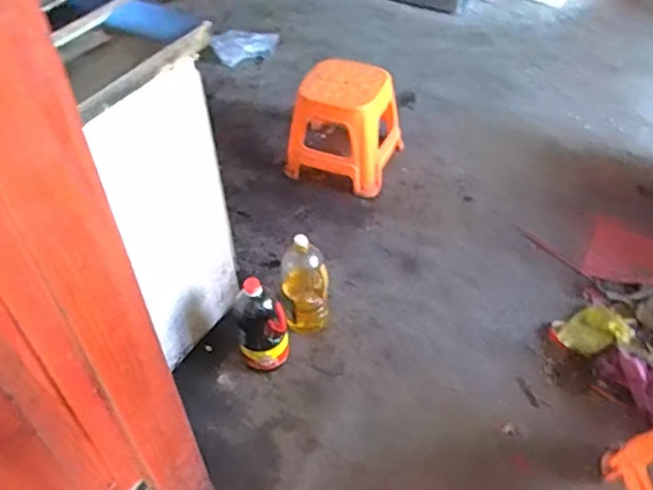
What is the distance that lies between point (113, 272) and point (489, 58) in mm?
2074

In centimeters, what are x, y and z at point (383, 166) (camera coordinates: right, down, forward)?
(17.6, -24.5, 186.1)

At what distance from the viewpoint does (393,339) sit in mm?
1443

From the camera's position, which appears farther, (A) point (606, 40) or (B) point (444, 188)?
(A) point (606, 40)

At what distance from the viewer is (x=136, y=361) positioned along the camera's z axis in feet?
2.567

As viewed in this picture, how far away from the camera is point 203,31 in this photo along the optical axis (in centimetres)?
106.0

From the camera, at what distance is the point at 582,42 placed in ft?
8.176

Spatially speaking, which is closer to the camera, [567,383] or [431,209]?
[567,383]

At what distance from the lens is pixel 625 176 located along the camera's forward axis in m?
1.867

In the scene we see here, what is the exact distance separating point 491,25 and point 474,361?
169.3 centimetres

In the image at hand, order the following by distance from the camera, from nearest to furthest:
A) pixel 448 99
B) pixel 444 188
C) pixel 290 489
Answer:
pixel 290 489 → pixel 444 188 → pixel 448 99

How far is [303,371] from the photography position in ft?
4.742

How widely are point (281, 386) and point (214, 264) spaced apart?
1.109 ft

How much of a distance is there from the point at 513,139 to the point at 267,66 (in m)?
0.977

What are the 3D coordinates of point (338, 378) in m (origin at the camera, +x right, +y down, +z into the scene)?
(0.029, 0.311, 1.387)

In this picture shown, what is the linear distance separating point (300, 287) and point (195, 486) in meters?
0.503

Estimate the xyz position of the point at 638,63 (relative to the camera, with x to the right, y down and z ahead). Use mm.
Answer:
(1252, -729, 2396)

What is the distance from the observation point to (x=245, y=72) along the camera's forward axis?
89.23 inches

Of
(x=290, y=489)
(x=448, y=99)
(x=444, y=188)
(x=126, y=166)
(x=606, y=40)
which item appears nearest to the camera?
(x=126, y=166)

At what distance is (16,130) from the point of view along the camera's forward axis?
0.510m

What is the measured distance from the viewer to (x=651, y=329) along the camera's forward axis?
4.815 feet

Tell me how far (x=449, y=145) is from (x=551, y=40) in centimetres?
88.0

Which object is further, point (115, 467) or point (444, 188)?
point (444, 188)
